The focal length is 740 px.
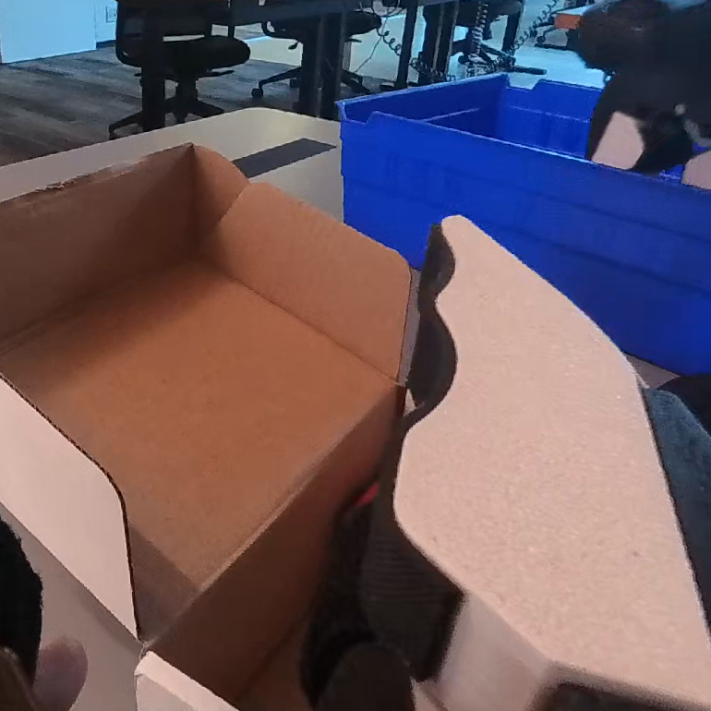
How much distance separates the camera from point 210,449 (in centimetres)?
23.8

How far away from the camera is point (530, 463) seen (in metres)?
0.085

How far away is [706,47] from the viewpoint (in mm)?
378

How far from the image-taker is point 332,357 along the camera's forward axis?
295mm

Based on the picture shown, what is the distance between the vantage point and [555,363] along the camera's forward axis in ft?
0.325

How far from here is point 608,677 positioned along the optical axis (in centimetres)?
6.9

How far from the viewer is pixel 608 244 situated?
1.413 feet

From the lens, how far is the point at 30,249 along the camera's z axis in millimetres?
234
